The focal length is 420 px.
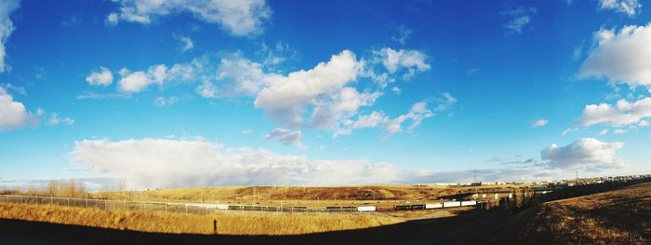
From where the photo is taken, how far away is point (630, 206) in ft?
84.0

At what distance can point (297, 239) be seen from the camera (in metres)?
46.2

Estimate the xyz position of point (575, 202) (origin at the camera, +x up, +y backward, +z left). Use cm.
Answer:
(-660, -3469, -2060)

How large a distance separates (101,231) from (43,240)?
35.3ft

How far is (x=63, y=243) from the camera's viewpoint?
2681 cm

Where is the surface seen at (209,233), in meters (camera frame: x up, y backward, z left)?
(-12.02, -45.69, 12.58)

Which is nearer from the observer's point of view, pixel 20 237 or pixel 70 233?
pixel 20 237

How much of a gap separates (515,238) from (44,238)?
31.0 m

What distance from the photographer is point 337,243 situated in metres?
44.2

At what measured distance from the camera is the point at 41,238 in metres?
28.5

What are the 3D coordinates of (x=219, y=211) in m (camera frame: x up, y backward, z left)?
(-13.72, -64.62, 16.36)

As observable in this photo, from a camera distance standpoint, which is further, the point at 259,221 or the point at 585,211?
the point at 259,221

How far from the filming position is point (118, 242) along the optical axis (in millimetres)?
31453

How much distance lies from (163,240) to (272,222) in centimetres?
1889

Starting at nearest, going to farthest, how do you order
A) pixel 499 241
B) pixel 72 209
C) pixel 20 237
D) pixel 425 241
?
pixel 499 241, pixel 20 237, pixel 425 241, pixel 72 209

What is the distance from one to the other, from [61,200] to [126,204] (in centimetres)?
1012

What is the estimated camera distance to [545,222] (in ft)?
85.8

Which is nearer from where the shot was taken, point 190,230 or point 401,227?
point 190,230

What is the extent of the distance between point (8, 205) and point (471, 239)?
58733 mm

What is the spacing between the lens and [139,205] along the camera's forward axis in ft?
199

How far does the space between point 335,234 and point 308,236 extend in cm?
375

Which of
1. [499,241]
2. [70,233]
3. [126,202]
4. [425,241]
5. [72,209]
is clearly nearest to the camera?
[499,241]

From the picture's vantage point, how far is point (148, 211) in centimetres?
5384
